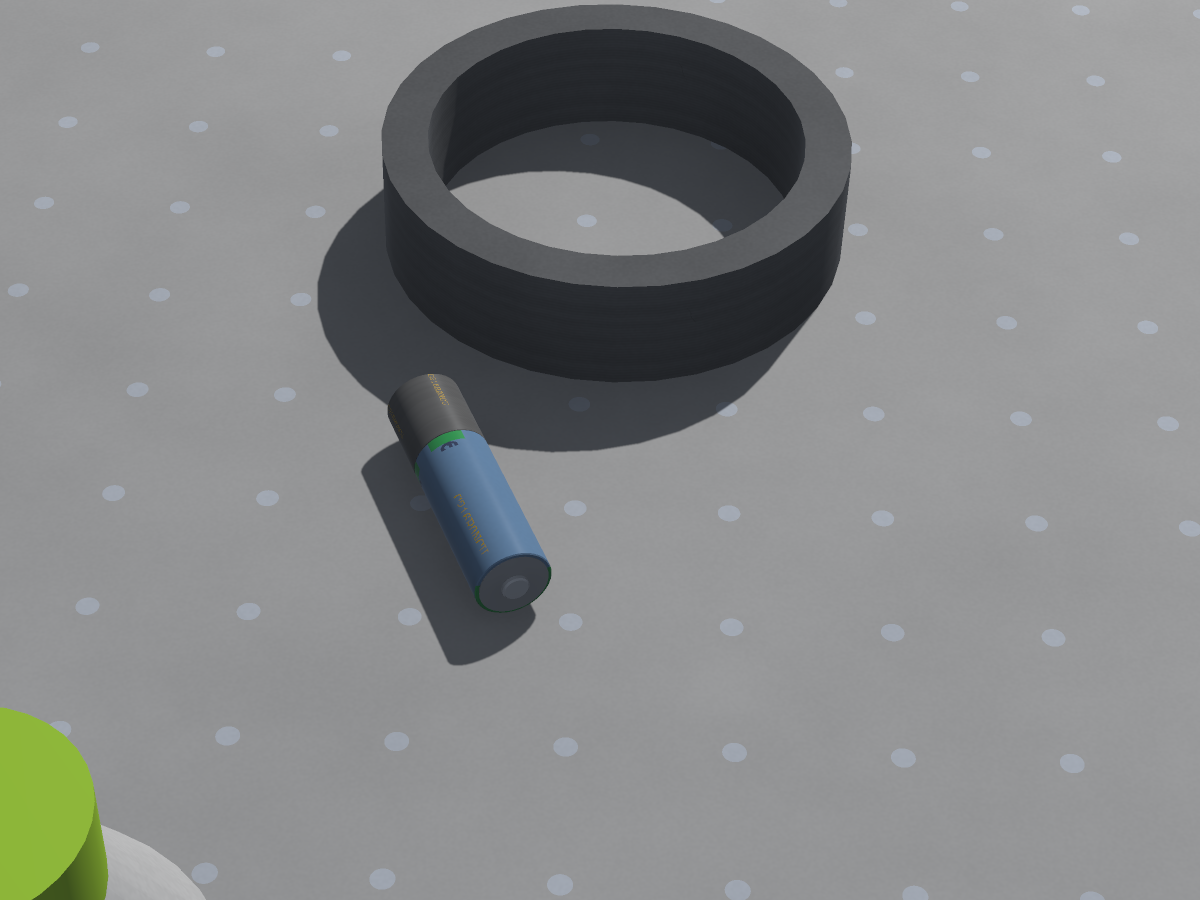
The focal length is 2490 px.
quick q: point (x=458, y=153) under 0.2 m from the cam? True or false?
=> false
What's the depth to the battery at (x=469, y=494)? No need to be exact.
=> around 0.44 m
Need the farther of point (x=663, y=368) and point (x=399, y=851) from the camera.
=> point (x=663, y=368)
